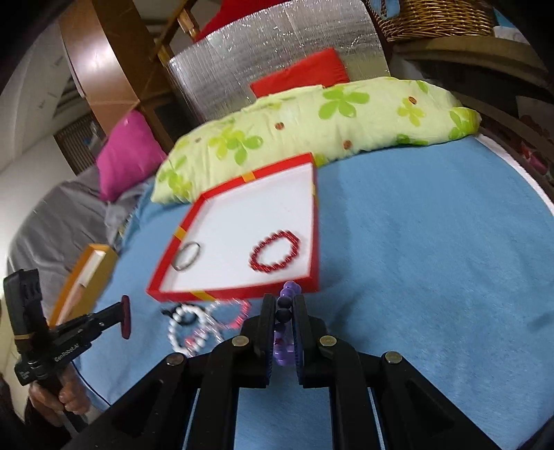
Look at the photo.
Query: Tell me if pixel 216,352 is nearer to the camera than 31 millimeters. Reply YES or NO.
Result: NO
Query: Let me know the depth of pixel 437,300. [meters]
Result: approx. 0.147 meters
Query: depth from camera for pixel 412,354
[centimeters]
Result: approx. 12.9 centimeters
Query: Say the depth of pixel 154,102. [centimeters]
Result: approx. 74.1 centimeters
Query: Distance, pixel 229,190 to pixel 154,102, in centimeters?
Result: approx. 83.6 centimeters
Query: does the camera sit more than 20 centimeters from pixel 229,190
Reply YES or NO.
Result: YES
